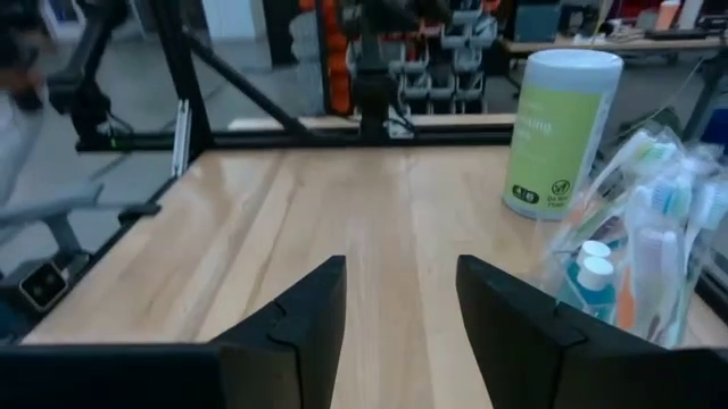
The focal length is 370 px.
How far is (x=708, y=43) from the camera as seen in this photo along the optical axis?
1.946 meters

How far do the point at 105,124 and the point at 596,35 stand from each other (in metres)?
2.320

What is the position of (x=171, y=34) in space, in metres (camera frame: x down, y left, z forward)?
(-0.308, 0.348, 0.650)

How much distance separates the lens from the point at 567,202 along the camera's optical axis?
492 millimetres

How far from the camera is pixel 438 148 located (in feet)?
2.430

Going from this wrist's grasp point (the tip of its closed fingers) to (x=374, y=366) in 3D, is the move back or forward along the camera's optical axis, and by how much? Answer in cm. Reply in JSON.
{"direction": "forward", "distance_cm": 23.4}

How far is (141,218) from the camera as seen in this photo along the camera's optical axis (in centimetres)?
56.5

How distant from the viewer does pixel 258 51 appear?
4.627 metres

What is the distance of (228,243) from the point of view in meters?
0.505

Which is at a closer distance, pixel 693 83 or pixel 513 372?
pixel 513 372

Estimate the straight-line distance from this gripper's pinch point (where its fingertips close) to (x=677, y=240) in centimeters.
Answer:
26.4

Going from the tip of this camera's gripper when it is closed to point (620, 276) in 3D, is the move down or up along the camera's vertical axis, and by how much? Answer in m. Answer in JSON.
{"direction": "down", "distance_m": 0.038}

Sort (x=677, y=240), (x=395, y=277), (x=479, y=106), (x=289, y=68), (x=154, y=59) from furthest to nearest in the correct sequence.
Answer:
(x=154, y=59) → (x=289, y=68) → (x=479, y=106) → (x=395, y=277) → (x=677, y=240)

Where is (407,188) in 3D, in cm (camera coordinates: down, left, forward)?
(-3.1, -7.0, 61.5)

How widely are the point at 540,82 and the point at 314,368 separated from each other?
46.2 cm

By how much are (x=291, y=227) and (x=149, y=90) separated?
3.675 metres

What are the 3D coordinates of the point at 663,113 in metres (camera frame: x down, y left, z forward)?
(-0.682, -2.168, 2.642)

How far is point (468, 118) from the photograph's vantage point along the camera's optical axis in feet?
2.789

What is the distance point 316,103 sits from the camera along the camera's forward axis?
8.763 ft

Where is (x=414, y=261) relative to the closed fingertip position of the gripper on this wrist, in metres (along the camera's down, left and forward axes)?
(0.051, -0.051, 0.351)

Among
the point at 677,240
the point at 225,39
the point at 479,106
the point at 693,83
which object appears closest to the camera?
the point at 677,240

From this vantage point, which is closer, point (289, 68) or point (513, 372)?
point (513, 372)

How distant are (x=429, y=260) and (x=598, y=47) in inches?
79.01

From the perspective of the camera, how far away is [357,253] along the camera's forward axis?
47.7 cm

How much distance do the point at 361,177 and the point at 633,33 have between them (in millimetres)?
2303

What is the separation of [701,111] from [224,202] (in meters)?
3.188

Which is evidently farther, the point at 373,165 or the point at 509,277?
the point at 373,165
